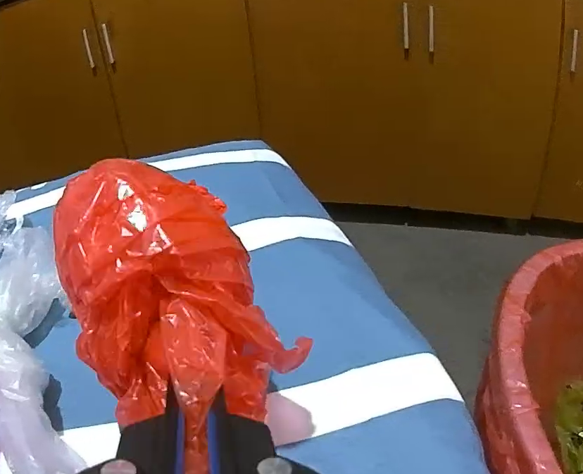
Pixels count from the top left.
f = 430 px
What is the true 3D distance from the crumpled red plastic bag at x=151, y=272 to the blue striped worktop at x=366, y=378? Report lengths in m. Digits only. 0.127
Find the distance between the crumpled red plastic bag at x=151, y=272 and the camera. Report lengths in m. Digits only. 0.112
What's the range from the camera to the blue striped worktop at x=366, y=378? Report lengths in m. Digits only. 0.197
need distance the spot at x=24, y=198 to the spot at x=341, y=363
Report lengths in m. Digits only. 0.337
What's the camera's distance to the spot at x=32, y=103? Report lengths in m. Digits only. 1.034
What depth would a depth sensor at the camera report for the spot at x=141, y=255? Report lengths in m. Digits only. 0.112
